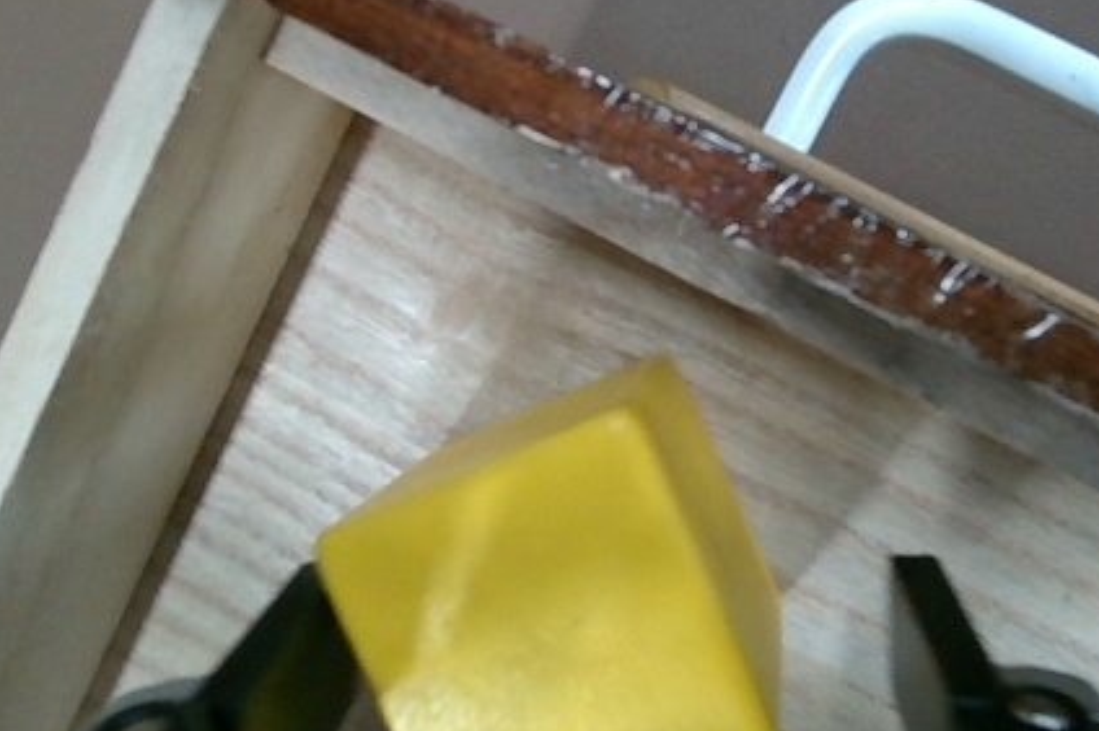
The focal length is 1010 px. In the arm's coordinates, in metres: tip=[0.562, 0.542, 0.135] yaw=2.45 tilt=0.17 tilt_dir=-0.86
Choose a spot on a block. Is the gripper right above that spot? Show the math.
Block: at (555, 605)
Spot straight below the gripper: (622, 584)
Gap right in the picture ~ 0.001 m
Gap up in the picture ~ 0.015 m (measured parallel to the ground, though from here the point appears below the landing spot)
Picture right, in the arm's axes = (cos(yaw), sin(yaw)) = (cos(2.45), sin(2.45)) = (-0.770, 0.638)
Picture up, in the arm's axes = (-sin(yaw), cos(yaw)) = (-0.638, -0.770)
Move = gap right * picture right + gap up * picture up = 0.001 * (-0.770, 0.638) + 0.015 * (-0.638, -0.770) = (-0.010, -0.011) m
Target = tip + move = (0.562, 0.542) + (-0.010, -0.011) = (0.552, 0.531) m
Length of the move = sqrt((-0.010)**2 + (-0.011)**2) = 0.015 m
Lined up (within 0.02 m)? 0.015 < 0.02, so yes
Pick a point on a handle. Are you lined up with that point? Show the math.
Handle: at (1071, 73)
Spot straight below the gripper: (622, 584)
Gap right in the picture ~ 0.067 m
Gap up in the picture ~ 0.082 m
Picture right, in the arm's axes = (cos(yaw), sin(yaw)) = (cos(2.45), sin(2.45)) = (-0.770, 0.638)
Picture up, in the arm's axes = (-sin(yaw), cos(yaw)) = (-0.638, -0.770)
Move = gap right * picture right + gap up * picture up = 0.067 * (-0.770, 0.638) + 0.082 * (-0.638, -0.770) = (-0.104, -0.020) m
Target = tip + move = (0.562, 0.542) + (-0.104, -0.020) = (0.458, 0.522) m
Length of the move = sqrt((-0.104)**2 + (-0.020)**2) = 0.106 m
Lined up (within 0.02 m)? 0.106 >= 0.02, so no
